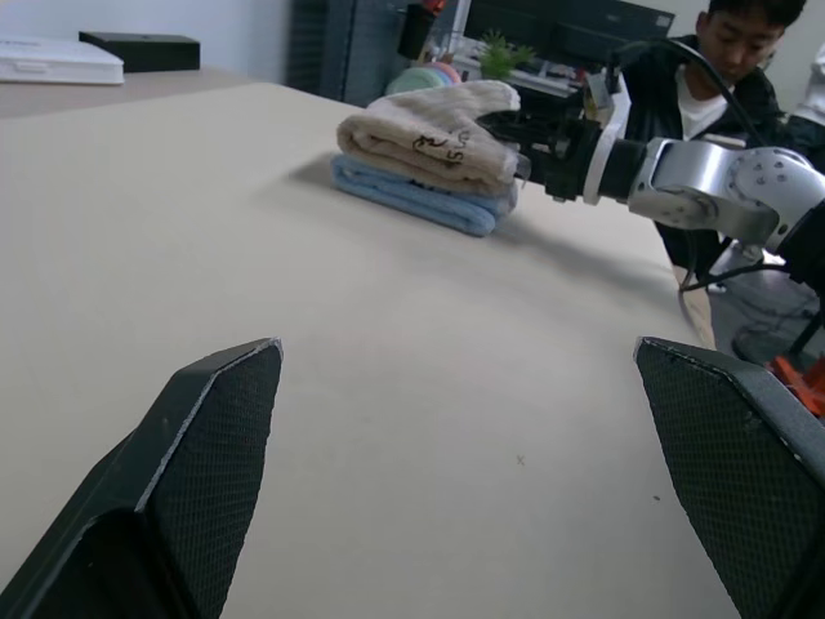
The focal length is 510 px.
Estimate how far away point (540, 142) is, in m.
0.412
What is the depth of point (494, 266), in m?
0.373
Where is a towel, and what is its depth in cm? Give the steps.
Location: (471, 213)
Opposite edges: (336, 183), (509, 212)
Size in the image = sqrt((509 - 336)^2 + (212 - 183)^2) = 175 px
Actual size ≈ 15.4 cm
Depth = focal length * actual size / size in the image = 510 * 15.4 / 175 = 44.9 cm
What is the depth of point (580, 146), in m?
0.398
